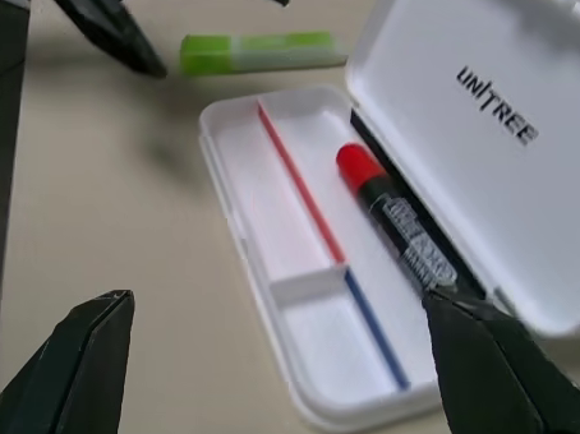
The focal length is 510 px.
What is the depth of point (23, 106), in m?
0.313
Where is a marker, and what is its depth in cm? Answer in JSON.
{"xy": [391, 212], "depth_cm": 22.4}
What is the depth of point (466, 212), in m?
0.218
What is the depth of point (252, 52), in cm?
33.4
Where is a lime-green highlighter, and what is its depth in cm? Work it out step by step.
Pixel: (206, 55)
Endpoints: (180, 55), (344, 52)
Span in pixels = √((344 − 180)² + (55 − 52)²) = 164 px
Physical span ≈ 10.9 cm
Distance from the camera = focal length × physical span / span in pixels = 510 × 10.9 / 164 = 33.9 cm
